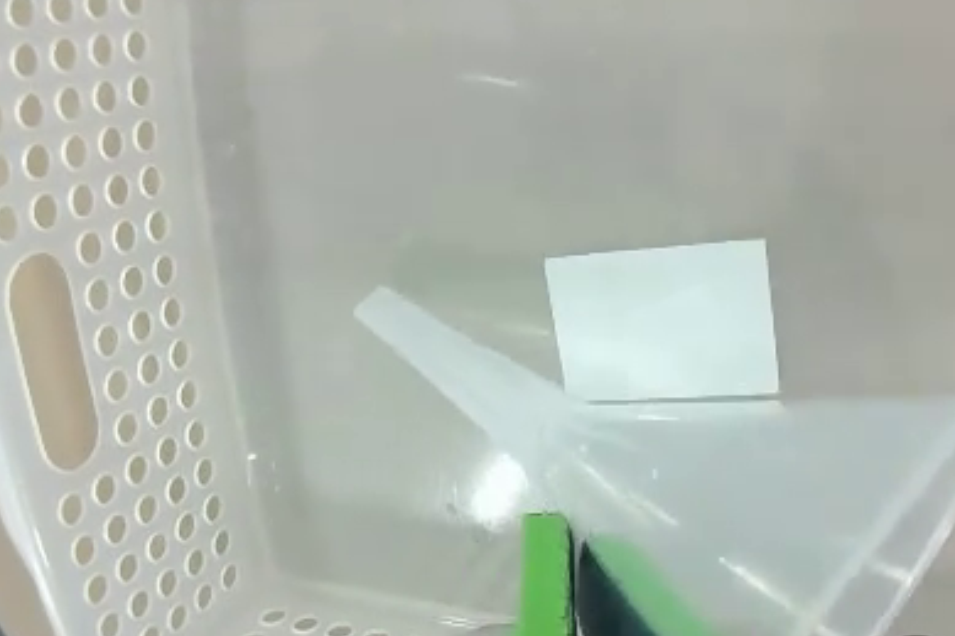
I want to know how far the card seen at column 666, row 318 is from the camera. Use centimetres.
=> About 19.4 centimetres
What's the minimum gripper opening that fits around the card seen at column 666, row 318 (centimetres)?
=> About 3.4 centimetres
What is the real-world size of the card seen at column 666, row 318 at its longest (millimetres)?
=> About 49 millimetres
